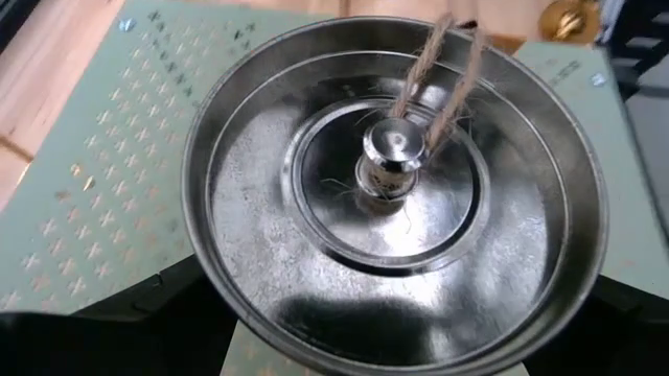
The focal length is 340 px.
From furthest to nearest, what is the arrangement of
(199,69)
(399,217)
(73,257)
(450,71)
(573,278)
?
(199,69) → (73,257) → (450,71) → (399,217) → (573,278)

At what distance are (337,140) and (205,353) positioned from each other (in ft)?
0.217

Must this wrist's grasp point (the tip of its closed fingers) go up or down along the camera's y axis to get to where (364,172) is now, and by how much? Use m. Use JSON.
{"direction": "up", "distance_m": 0.024}

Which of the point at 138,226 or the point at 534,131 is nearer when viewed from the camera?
the point at 534,131

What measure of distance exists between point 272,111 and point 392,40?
0.155 ft

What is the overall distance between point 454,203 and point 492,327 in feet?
0.109

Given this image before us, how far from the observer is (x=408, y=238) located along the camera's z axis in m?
0.090

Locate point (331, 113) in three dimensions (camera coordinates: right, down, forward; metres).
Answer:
(-0.002, -0.025, 0.108)

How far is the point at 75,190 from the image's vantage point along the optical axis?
0.171m

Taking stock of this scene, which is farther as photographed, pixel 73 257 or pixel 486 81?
pixel 73 257

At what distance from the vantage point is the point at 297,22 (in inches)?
8.86

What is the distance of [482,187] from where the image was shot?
9.7 centimetres

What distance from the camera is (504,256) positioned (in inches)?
3.51

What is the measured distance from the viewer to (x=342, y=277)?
8.5 cm

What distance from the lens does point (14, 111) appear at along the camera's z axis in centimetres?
37.2

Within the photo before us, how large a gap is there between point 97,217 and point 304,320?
0.463 ft

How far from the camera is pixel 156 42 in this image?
8.99 inches

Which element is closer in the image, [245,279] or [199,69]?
[245,279]

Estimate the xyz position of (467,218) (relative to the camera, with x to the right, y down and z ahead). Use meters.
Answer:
(0.036, 0.008, 0.093)

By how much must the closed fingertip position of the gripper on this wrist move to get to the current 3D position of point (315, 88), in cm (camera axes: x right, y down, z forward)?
(-1.8, -5.4, 0.4)

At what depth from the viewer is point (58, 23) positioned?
437mm

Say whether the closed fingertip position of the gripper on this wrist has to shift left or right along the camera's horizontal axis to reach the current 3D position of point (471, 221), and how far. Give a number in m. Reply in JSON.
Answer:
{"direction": "right", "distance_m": 0.027}

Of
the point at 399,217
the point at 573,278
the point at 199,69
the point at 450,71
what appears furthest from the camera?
the point at 199,69

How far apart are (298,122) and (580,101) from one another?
0.634 feet

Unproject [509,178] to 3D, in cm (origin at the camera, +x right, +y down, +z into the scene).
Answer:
(5.1, -0.4, 9.9)

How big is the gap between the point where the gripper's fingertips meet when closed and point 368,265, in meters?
0.025
